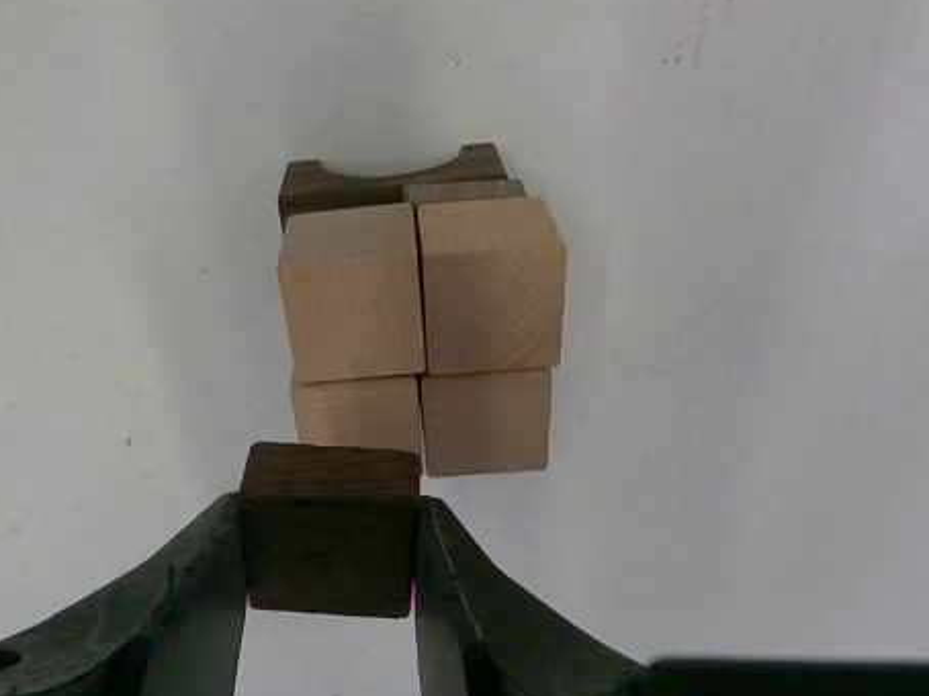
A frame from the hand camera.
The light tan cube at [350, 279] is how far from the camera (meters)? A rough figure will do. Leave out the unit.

0.17

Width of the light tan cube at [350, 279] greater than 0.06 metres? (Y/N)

N

